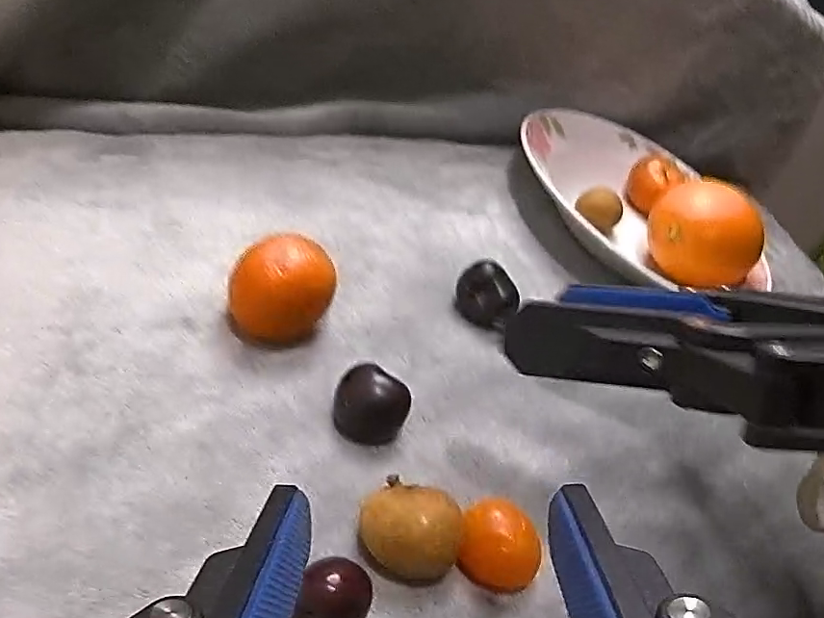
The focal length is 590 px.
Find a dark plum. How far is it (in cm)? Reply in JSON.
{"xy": [371, 403], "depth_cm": 18.1}
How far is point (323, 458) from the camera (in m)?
0.178
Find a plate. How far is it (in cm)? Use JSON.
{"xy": [572, 158], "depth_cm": 35.7}
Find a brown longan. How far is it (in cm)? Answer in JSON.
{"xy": [410, 531], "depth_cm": 14.9}
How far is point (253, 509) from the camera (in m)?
0.159
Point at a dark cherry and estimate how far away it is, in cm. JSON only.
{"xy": [332, 599], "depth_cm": 13.4}
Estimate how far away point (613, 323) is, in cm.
13.7
